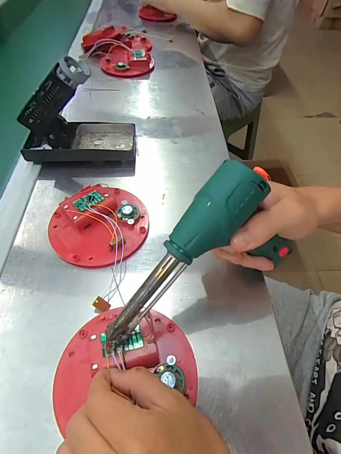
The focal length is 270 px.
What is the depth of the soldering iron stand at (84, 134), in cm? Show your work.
Edge pixels: (20, 124), (133, 124)
Physical size ≈ 16.7 cm
Size in pixels = 133 - 20 = 113 px
Depth = focal length · physical size / size in pixels = 270 · 16.7 / 113 = 39.9 cm
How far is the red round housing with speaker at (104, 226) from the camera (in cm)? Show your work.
Edge pixels: (47, 228), (149, 227)
Physical size ≈ 12.7 cm
Size in pixels = √((149 - 47)² + (228 - 227)²) = 102 px
Depth = focal length · physical size / size in pixels = 270 · 12.7 / 102 = 33.6 cm
